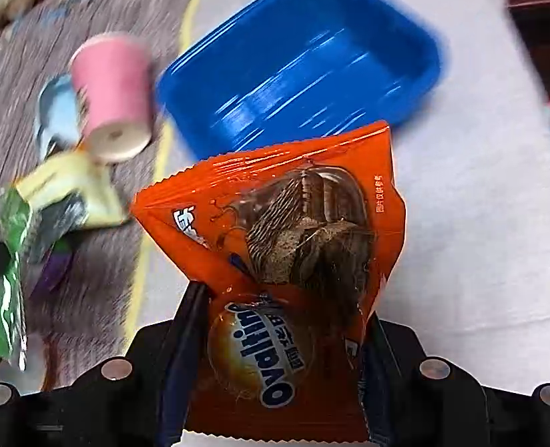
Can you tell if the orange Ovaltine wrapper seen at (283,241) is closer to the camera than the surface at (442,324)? yes
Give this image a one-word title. Snack
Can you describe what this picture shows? A black gripper is at an orange Ovaltine snack packet over a pale surface, with an empty blue tray behind it and a pink cup and several wrappers to the left.
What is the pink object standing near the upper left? A paper cup
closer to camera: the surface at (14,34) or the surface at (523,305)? the surface at (523,305)
